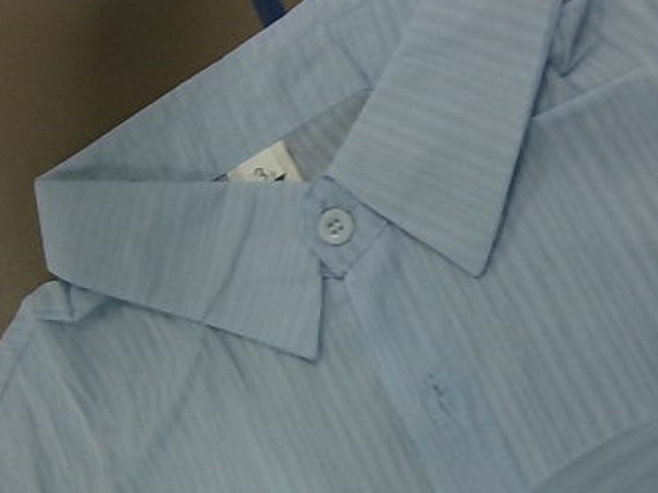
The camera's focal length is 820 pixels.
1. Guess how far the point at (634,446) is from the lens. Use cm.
Estimated at 22.7 centimetres.
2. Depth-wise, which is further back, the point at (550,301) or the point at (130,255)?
Farther: the point at (130,255)
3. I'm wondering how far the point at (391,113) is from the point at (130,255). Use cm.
11.4 centimetres or so.
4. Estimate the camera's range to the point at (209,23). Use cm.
Roughly 31.6 centimetres from the viewpoint.
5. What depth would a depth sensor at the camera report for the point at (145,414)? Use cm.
30.9 centimetres.
